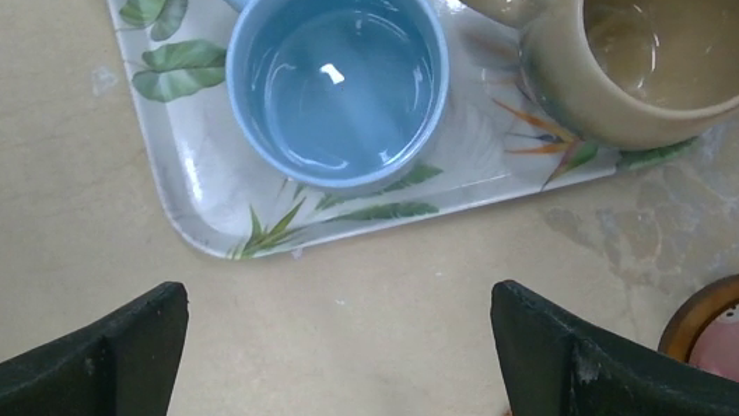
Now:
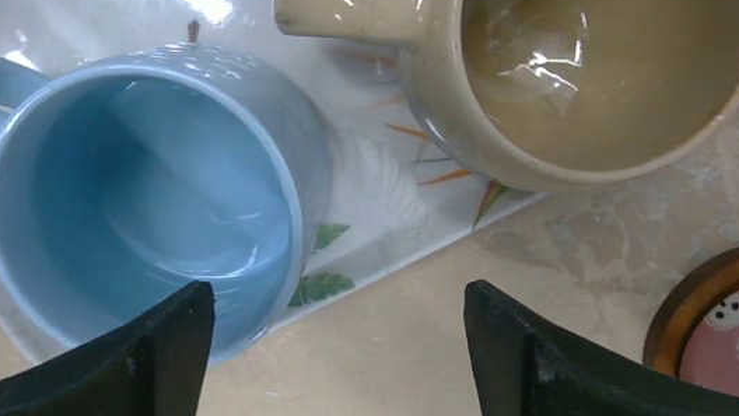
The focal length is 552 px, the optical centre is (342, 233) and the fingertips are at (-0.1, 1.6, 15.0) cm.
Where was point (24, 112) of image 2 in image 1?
out of view
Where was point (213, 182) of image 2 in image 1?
[355, 106]
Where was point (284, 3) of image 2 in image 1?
out of view
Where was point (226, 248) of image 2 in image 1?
[343, 160]
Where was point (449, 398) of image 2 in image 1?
[484, 346]
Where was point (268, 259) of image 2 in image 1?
[371, 178]
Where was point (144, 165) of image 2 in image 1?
[305, 81]
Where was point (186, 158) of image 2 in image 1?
[343, 81]
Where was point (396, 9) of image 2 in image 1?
out of view
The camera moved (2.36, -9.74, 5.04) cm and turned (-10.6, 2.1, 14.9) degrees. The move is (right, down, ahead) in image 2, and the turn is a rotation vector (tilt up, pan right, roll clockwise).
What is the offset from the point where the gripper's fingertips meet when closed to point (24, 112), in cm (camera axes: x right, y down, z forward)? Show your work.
Same point in image 1: out of view, so can't triangulate
Estimated depth ≈ 14.1 cm
Right of the camera = (x − centre x) × depth ÷ focal length = (24 − 342) × 14.1 ÷ 552 = -8.1 cm
Down from the camera = (y − centre y) × depth ÷ focal length = (112 − 233) × 14.1 ÷ 552 = -3.1 cm
Offset = (right, down, depth) − fingertips = (-8.1, -3.1, 14.1) − (-0.1, 1.6, 15.0) = (-8.0, -4.7, -0.9) cm
Between the fingers? no
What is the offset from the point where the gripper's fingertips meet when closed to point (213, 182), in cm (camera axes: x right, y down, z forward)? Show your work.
Same point in image 1: (355, 106)
Lens distortion: small
Without the rotation = (355, 106) rotated by (10.6, -2.1, -14.9) degrees = (286, -3)
Shift in y = -3 − 182 = -185 px
Pixels from centre = -3 − 233 = -236 px
Depth = (focal length × move down − pixels from centre × move ahead) ÷ shift = (552 × (-9.74) − (-236) × 5.04) ÷ (-185) = (-5376.48 − (-1189.44)) ÷ (-185) = -4187.04 ÷ (-185) = 22.6 cm
Right of the camera = (x − centre x) × depth ÷ focal length = (213 − 342) × 22.6 ÷ 552 = -5.3 cm
Down from the camera = (y − centre y) × depth ÷ focal length = (182 − 233) × 22.6 ÷ 552 = -2.1 cm
Offset = (right, down, depth) − fingertips = (-5.3, -2.1, 22.6) − (-0.1, 1.6, 15.0) = (-5.2, -3.7, 7.6) cm
Between the fingers? no
